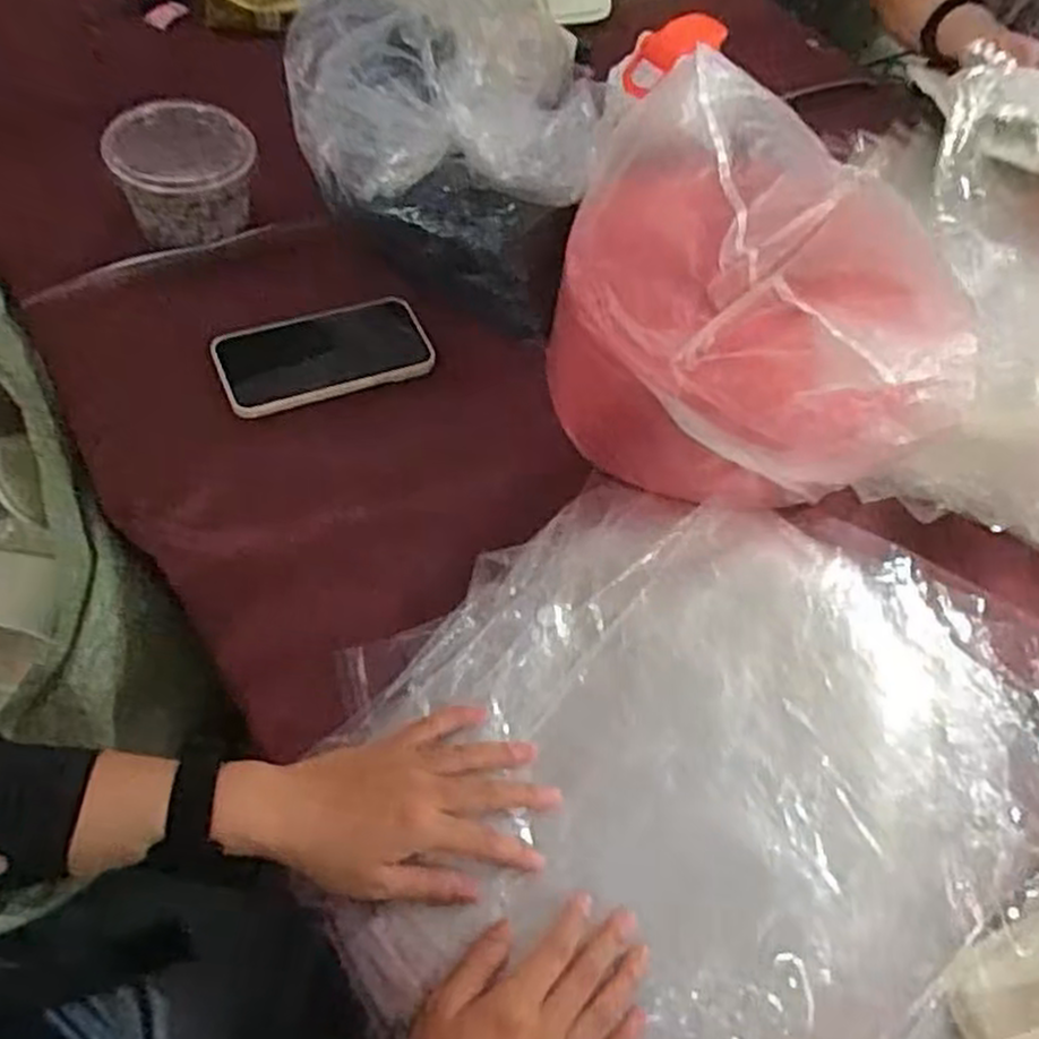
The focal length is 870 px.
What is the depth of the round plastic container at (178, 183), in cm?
71.9
